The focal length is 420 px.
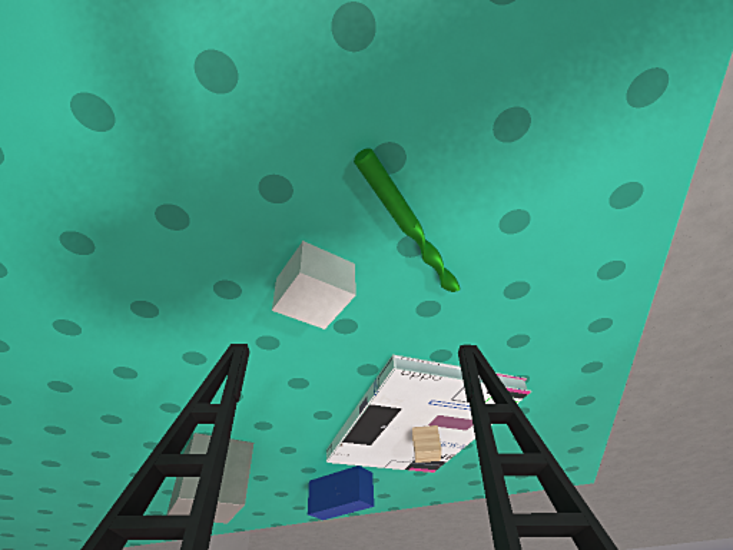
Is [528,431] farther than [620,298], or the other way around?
[620,298]

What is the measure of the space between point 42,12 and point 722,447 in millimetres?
2855

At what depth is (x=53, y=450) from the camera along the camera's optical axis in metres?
0.398

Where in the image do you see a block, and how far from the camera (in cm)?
(314, 285), 22.1 cm

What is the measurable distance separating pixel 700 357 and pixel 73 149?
1873 mm

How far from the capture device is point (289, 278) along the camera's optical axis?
0.226m

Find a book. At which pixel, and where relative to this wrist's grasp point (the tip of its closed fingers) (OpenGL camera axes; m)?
(408, 407), offset (0.038, -0.087, -0.221)

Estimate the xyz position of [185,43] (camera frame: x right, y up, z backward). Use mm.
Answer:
(-69, 88, -160)

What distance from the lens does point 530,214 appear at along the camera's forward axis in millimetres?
226

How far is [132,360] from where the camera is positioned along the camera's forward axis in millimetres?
302

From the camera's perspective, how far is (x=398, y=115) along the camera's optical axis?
0.603 ft

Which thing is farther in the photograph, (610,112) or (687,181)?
(687,181)

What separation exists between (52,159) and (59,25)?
0.203 ft

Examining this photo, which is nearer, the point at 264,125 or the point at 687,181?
the point at 264,125

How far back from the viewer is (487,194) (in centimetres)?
21.5

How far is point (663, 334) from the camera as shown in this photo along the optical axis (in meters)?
1.370

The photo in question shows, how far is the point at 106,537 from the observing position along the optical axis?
0.283ft

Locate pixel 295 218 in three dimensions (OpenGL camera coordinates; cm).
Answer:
(-3.7, 3.0, -22.0)

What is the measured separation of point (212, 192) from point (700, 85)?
225mm
